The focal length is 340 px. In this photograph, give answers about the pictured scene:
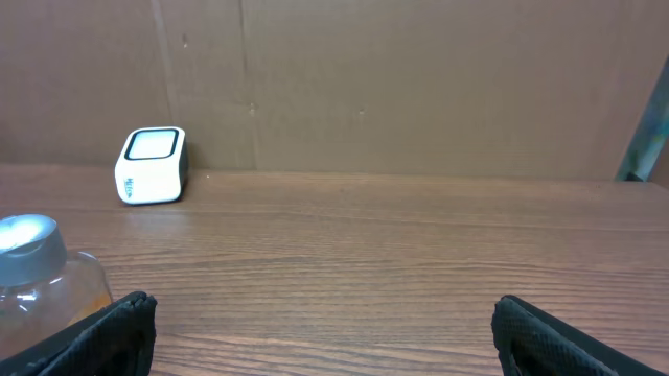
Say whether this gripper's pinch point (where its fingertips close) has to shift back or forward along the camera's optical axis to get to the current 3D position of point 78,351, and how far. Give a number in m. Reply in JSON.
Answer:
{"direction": "back", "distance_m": 0.031}

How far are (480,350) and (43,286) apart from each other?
313 millimetres

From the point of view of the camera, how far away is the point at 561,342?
0.069 metres

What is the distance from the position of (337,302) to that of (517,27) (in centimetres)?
48.3

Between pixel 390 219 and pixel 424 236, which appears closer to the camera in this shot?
pixel 424 236

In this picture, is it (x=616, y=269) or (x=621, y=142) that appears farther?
(x=621, y=142)

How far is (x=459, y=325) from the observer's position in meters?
0.314

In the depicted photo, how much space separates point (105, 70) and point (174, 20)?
16.2cm

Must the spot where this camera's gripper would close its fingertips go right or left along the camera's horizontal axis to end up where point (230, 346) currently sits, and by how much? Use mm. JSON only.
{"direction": "left", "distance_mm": 87}

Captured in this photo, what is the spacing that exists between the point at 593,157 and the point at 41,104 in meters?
1.002

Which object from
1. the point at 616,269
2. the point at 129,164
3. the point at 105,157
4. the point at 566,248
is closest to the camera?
the point at 616,269

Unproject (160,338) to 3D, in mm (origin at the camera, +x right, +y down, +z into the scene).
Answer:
(-152, 136, 299)

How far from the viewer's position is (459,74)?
21.48 inches

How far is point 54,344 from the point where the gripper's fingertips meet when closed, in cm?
6.1

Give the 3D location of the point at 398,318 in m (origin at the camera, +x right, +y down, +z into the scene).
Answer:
(0.064, 0.126, 0.323)

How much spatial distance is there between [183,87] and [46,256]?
0.479m

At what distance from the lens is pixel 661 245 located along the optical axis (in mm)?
430

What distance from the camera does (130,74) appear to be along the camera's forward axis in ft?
1.910

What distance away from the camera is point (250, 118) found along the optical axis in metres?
0.602

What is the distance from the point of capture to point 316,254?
0.411m

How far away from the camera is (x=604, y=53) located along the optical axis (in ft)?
1.698

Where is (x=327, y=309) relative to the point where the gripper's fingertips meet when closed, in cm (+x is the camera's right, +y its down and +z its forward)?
(-0.3, 8.6, 23.7)

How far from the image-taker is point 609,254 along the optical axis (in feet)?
1.355

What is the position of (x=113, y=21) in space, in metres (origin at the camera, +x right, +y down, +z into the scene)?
(-0.354, -0.269, 0.545)

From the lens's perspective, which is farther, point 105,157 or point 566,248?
point 105,157

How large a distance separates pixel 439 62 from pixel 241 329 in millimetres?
475

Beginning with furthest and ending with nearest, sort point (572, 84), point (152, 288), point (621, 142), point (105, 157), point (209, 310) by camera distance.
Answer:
point (105, 157) → point (621, 142) → point (572, 84) → point (152, 288) → point (209, 310)
